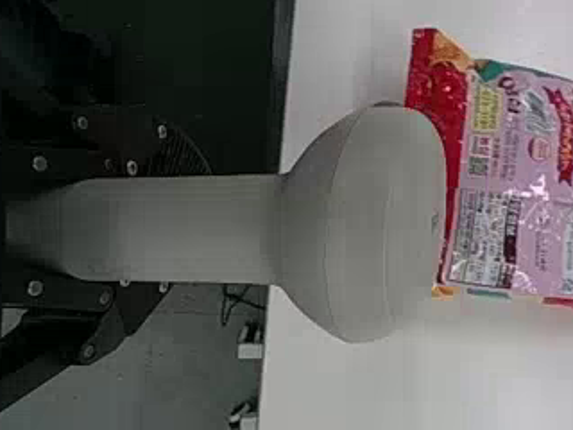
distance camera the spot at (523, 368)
26cm

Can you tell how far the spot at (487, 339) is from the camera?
26cm

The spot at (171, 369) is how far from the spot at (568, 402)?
87cm

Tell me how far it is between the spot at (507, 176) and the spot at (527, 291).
7cm

